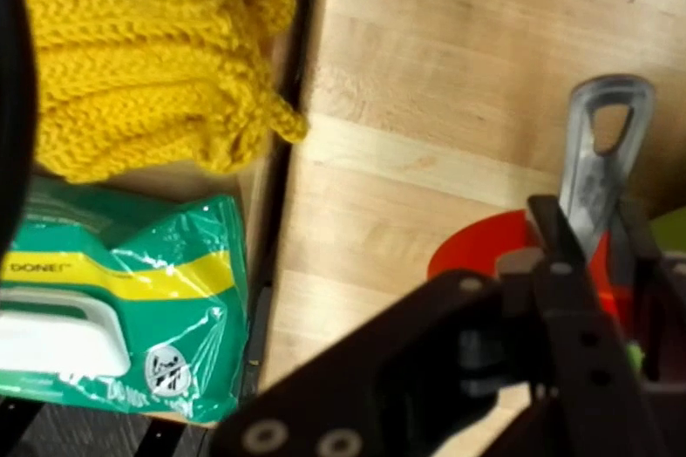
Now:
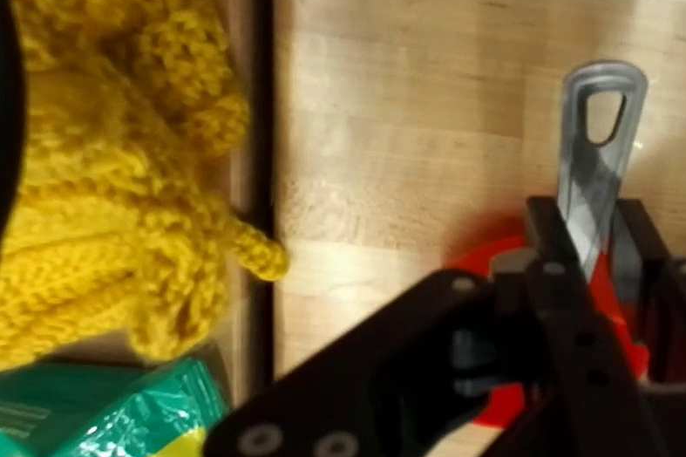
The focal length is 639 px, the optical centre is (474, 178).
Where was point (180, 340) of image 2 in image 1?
[231, 162]
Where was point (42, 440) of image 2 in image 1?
[108, 238]
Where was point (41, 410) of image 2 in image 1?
[105, 219]
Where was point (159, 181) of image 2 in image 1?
[237, 41]
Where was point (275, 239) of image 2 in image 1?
[298, 111]
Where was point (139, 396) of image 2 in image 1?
[183, 216]
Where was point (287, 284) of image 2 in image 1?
[302, 149]
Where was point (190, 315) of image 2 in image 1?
[240, 145]
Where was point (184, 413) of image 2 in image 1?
[214, 237]
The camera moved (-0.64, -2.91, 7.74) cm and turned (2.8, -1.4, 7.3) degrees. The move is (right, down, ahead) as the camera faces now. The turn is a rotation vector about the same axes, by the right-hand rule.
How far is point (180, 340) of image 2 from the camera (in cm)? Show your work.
In image 1: (231, 162)
Lens distortion: small
Corrected for the turn = (231, 162) rotated by (-2.8, 1.4, -7.3) degrees = (250, 223)
Shift in y = 223 - 340 = -117 px
Pixels from centre = 223 - 178 = 45 px
Depth = (focal length * move down - pixels from centre * move ahead) / shift = (639 * (-2.91) - 45 * 7.74) / (-117) = (-1859.49 - 348.3) / (-117) = -2207.79 / (-117) = 18.9 cm
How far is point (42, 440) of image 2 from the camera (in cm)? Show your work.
In image 1: (108, 238)
Lens distortion: small
Corrected for the turn = (108, 238) rotated by (-2.8, 1.4, -7.3) degrees = (138, 313)
Shift in y = 313 - 440 = -127 px
Pixels from centre = 313 - 178 = 135 px
Depth = (focal length * move down - pixels from centre * move ahead) / shift = (639 * (-2.91) - 135 * 7.74) / (-127) = (-1859.49 - 1044.9) / (-127) = -2904.39 / (-127) = 22.9 cm
